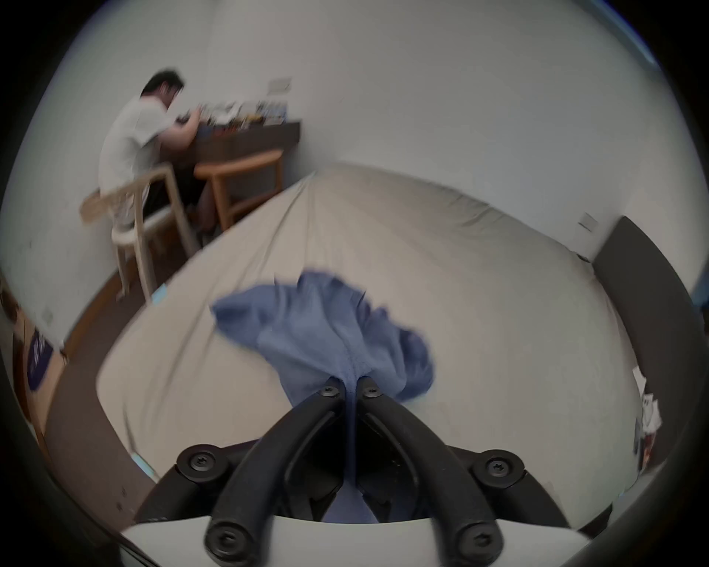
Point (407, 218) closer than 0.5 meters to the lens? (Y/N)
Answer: N
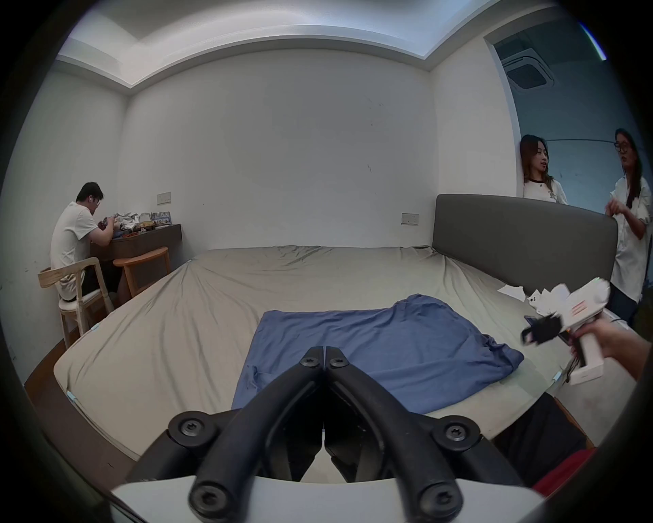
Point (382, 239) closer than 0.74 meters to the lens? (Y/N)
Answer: N
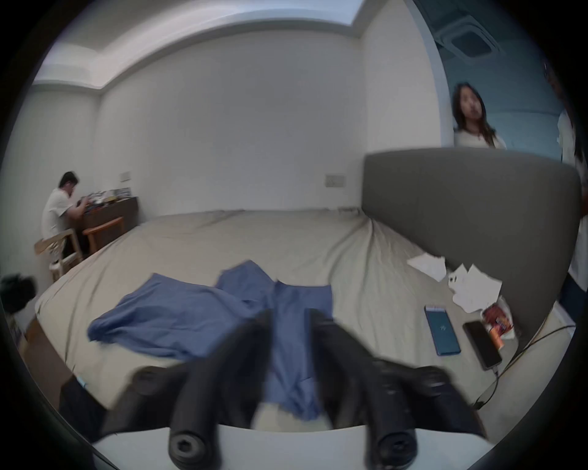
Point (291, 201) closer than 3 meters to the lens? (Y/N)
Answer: Y
